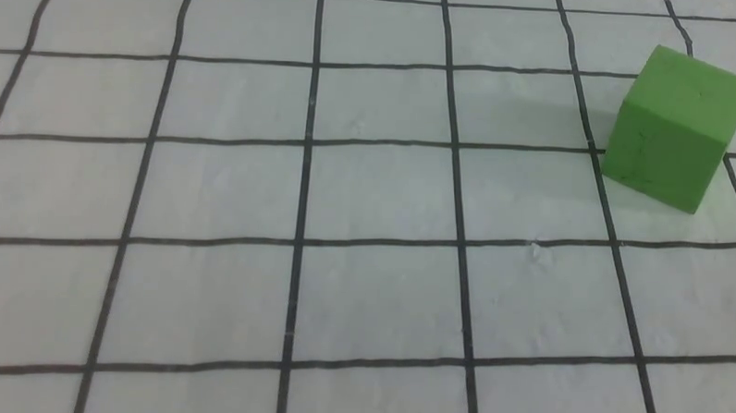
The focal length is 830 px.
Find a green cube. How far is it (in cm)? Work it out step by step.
Position in the image: (687, 98)
Endpoints: (644, 192), (703, 63)
Size in pixels = sqrt((703 - 644)^2 + (192 - 63)^2) = 142 px
Physical size: about 4.7 cm
Distance = focal length * physical size / size in pixels = 830 * 4.7 / 142 = 27.5 cm
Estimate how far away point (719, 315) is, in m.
0.248
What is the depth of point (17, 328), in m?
0.218
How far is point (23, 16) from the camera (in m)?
0.302
